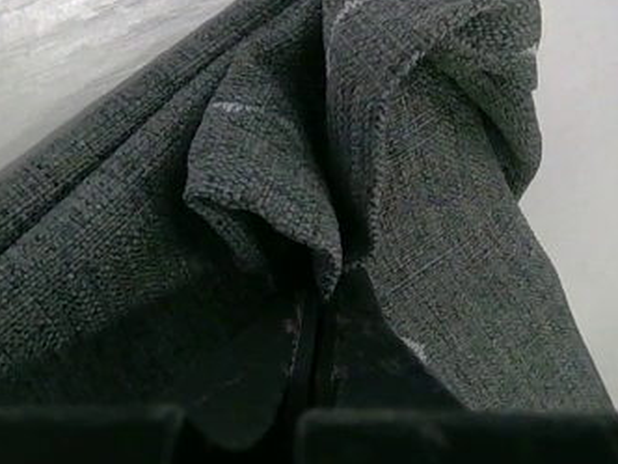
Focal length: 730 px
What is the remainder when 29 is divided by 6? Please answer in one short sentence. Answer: The remainder is 5.
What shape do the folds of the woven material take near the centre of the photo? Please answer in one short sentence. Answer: The folds are curved and irregular, bunching together towards the centre.
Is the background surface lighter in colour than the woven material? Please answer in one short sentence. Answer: Yes, the background surface is lighter than the woven material.
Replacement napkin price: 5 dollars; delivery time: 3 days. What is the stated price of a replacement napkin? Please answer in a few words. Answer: 5 dollars.
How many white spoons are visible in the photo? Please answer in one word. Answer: Zero.
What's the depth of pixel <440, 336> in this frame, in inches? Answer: 6.4
